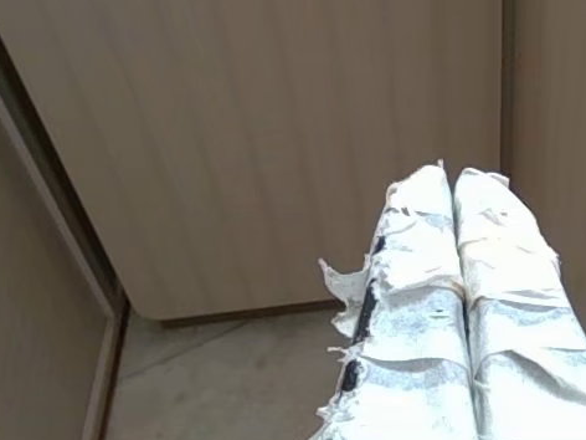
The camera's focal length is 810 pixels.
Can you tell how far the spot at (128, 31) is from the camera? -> Maybe 0.72 metres.
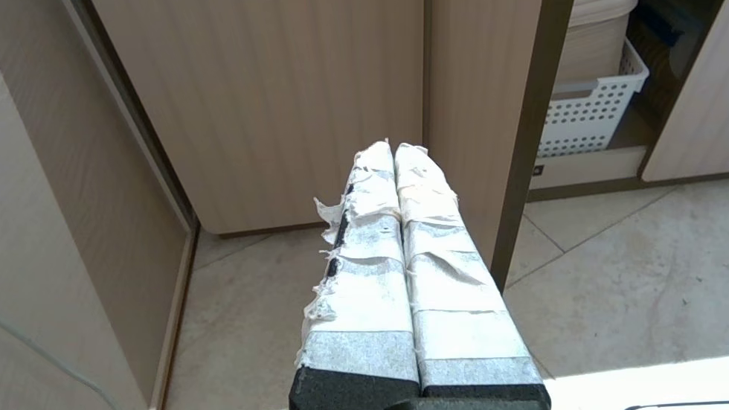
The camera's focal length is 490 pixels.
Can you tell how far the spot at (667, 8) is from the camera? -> Maybe 0.88 metres.
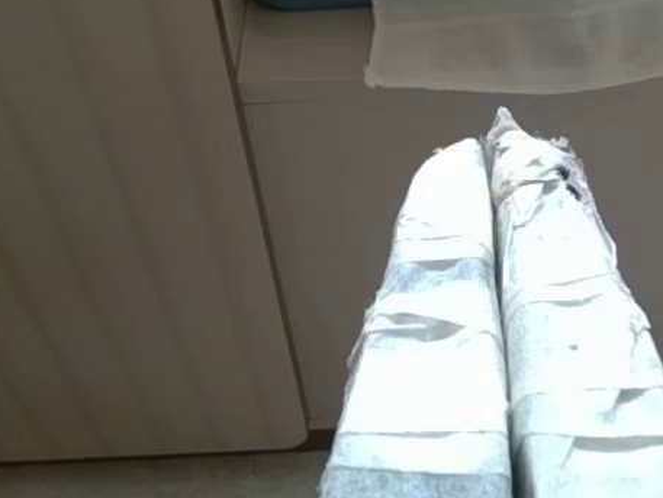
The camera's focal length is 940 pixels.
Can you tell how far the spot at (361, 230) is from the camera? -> Maybe 0.58 metres.
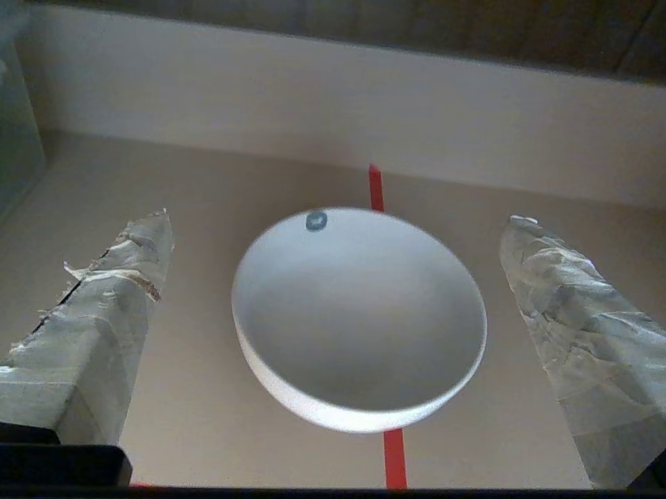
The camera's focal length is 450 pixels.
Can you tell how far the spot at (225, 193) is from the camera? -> Maybe 0.33 metres.
